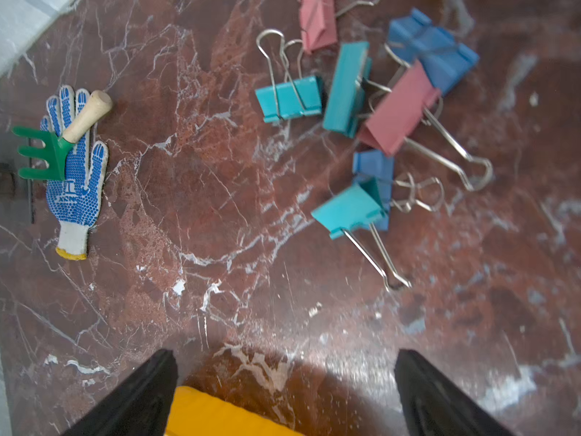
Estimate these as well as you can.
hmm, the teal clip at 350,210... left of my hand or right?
right
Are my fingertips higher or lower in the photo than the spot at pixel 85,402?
higher
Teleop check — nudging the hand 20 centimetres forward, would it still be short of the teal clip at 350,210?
no
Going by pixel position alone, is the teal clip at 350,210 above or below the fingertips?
above
